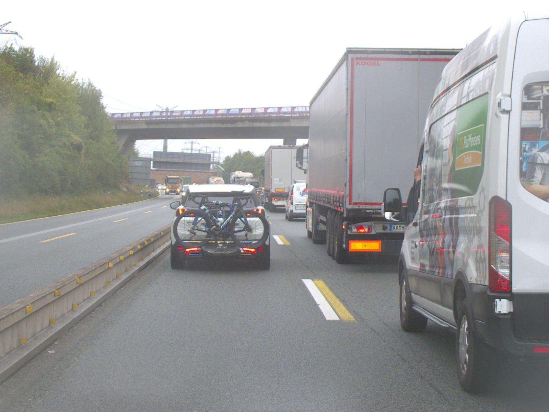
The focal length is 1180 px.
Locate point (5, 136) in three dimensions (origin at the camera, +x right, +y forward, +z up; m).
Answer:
(-14.10, 61.35, 3.60)

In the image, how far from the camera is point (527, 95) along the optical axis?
299 inches

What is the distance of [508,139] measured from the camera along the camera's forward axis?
764 cm

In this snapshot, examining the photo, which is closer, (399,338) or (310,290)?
(399,338)

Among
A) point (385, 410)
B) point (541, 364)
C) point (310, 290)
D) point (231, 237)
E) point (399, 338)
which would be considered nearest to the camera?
point (541, 364)

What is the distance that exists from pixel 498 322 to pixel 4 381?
3.43 meters

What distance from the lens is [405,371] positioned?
9894 mm

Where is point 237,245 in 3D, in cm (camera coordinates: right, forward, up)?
(-63, 2004, -68)

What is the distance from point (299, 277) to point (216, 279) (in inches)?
63.1

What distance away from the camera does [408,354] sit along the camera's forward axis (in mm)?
10933

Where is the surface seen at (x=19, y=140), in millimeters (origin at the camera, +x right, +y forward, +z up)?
(-13964, 64274, 3561)

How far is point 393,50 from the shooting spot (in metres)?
20.5

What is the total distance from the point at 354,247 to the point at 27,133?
5405 centimetres

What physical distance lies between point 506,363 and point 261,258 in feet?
40.9

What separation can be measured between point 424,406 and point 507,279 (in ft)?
4.05

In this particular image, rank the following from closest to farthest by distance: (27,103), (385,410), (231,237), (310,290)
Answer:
(385,410) → (310,290) → (231,237) → (27,103)

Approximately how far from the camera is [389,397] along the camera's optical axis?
28.4 ft

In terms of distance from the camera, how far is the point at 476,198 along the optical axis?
27.4ft

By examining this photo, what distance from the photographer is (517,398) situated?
26.7 feet

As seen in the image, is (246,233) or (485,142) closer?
(485,142)

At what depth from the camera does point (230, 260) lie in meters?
20.3

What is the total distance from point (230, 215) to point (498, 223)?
12927 millimetres

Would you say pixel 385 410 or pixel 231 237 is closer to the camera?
pixel 385 410
